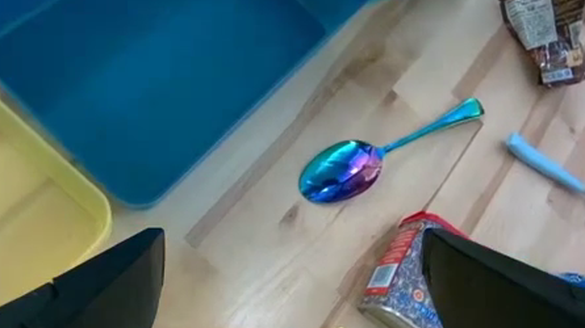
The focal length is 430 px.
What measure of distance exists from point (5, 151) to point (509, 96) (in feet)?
1.439

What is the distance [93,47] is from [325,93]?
18.7 centimetres

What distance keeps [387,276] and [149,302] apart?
23.1 cm

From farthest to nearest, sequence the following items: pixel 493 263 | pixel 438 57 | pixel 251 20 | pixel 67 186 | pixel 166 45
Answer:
pixel 438 57
pixel 251 20
pixel 166 45
pixel 67 186
pixel 493 263

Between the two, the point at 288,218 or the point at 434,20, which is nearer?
the point at 288,218

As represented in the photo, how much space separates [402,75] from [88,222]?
0.959 feet

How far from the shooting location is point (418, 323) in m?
0.279

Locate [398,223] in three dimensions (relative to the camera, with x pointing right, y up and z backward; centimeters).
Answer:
(8.5, -4.8, -34.9)

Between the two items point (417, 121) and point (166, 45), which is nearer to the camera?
point (166, 45)

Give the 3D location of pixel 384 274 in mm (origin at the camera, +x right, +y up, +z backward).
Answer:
(64, -78, -302)

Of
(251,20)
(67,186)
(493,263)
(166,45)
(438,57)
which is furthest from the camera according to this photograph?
(438,57)

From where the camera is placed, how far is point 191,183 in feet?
0.997

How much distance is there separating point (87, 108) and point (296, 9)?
0.653ft

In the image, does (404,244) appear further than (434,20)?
No

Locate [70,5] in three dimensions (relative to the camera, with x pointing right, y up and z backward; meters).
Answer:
(-0.170, 0.122, -0.314)

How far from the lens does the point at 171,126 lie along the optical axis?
311 millimetres

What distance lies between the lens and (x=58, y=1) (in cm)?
31.2

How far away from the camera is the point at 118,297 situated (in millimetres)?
76

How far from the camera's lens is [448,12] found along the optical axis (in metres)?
0.443

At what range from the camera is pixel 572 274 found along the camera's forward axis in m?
0.375

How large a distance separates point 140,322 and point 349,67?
1.075ft

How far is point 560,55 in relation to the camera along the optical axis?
42.7 cm

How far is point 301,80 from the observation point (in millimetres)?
361
